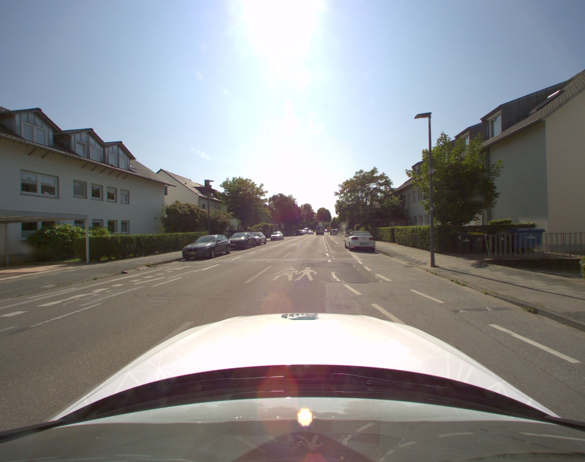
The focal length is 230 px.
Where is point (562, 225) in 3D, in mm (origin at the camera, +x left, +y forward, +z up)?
(-13481, 11048, 286)

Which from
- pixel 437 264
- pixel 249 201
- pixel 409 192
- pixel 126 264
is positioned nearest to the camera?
pixel 437 264

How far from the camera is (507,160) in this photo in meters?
13.5

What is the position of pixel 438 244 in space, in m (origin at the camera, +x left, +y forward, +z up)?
(-7.88, 12.11, -0.73)

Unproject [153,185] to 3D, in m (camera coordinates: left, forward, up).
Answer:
(14.62, 24.09, 4.73)

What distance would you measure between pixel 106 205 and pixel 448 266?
23.9m

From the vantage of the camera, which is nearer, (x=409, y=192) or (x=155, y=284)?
(x=155, y=284)

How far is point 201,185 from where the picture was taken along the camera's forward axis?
1707 inches

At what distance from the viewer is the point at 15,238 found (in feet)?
44.0

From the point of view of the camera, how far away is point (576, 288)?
16.2 ft

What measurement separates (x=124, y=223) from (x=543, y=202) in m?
29.9

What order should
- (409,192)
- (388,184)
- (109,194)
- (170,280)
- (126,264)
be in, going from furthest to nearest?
(388,184), (409,192), (109,194), (126,264), (170,280)

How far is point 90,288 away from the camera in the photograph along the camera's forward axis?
22.2 ft

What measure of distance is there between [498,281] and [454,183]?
26.4 ft

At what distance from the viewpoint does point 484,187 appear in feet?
38.5

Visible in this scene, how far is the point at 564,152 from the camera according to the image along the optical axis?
36.0 ft

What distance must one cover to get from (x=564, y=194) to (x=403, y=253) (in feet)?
26.5

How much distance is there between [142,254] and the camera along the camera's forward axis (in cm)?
1541

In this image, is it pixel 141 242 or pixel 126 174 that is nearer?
pixel 141 242

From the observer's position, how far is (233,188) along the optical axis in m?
35.6

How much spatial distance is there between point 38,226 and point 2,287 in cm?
1029

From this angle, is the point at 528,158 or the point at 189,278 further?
the point at 528,158

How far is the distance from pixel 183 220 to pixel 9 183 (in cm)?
1201
